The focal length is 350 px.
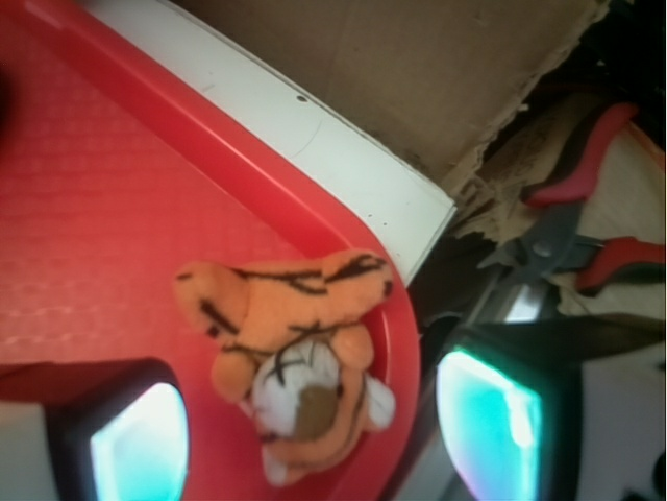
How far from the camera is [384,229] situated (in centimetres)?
13.5

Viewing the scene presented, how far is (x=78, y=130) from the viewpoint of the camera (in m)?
0.12

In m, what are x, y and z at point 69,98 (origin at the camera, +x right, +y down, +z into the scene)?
(-0.098, -0.062, 0.127)

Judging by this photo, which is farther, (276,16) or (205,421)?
(276,16)

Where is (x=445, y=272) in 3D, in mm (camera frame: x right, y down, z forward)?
(50, 7, 133)

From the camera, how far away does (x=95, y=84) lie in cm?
12.8

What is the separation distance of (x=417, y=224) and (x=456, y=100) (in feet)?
0.16

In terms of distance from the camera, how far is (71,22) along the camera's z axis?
0.12m

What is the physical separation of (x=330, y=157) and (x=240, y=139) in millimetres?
43

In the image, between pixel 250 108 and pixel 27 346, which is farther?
pixel 250 108

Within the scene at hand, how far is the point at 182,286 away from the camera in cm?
8.0

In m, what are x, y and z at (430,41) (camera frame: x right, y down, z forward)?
(0.039, -0.073, 0.113)

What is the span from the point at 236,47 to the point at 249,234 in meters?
0.09

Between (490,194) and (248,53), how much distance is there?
12.2 centimetres

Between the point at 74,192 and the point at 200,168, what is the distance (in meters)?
0.04

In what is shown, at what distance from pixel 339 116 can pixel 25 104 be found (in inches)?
4.98

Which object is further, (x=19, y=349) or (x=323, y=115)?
(x=323, y=115)

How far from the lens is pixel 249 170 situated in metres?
0.11

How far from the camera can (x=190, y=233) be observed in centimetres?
11.9

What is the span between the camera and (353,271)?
0.300 feet

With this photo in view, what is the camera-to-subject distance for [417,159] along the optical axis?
14.9 centimetres
